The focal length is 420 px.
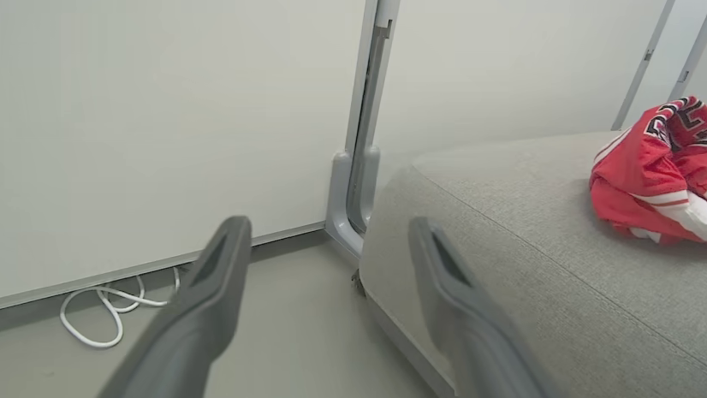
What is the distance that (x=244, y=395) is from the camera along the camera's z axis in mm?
609

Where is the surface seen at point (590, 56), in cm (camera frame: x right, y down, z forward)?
(67.1, -40.6, 117.9)

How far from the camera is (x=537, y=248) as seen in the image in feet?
1.449

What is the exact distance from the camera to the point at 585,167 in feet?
1.913

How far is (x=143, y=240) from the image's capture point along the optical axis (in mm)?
696

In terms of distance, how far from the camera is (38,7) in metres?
0.478

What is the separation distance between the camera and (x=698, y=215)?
0.374 metres

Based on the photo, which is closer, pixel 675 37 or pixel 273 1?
pixel 273 1

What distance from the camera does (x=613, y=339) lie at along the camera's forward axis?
1.199 ft

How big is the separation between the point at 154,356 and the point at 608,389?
41.3cm

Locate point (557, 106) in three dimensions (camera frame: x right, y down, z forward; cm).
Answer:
(59.5, -27.0, 121.7)

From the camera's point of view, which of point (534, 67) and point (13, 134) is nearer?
point (13, 134)

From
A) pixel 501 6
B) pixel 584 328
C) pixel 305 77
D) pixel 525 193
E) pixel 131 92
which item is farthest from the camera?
pixel 501 6

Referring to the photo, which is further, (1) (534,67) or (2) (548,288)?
(1) (534,67)

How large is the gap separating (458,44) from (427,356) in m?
0.643

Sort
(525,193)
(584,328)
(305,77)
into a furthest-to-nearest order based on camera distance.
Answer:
(305,77)
(525,193)
(584,328)

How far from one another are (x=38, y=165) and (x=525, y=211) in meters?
0.638

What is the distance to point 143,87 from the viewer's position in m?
0.588

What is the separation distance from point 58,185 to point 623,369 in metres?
0.712

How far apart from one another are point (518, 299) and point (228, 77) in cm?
52.0

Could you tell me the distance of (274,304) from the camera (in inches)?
30.89

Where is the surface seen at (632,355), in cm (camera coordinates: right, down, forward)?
(23.7, 13.4, 35.3)

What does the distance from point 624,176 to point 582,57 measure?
35.95 inches
